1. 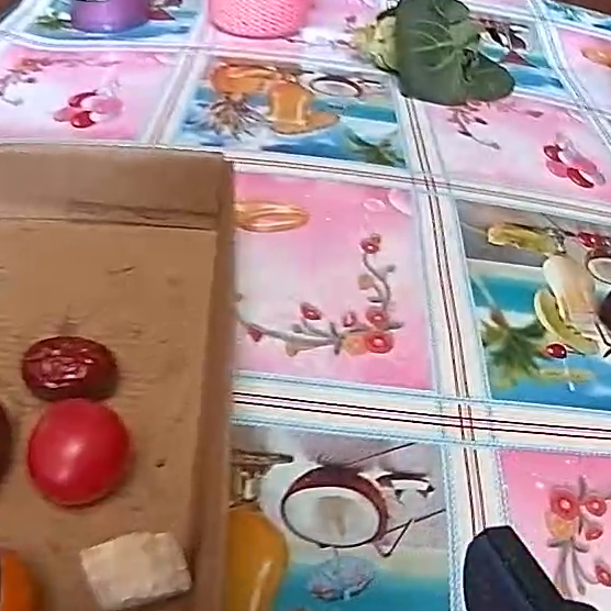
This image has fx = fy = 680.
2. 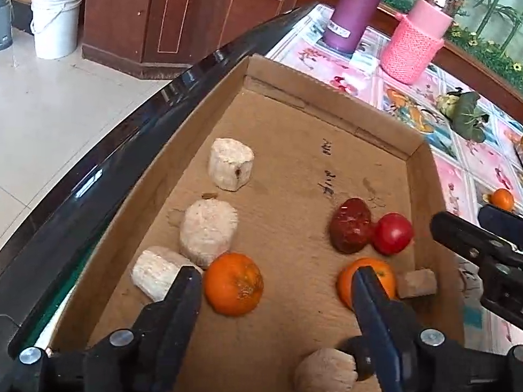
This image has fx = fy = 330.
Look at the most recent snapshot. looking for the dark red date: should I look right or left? Right.
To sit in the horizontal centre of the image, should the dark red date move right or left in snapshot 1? Right.
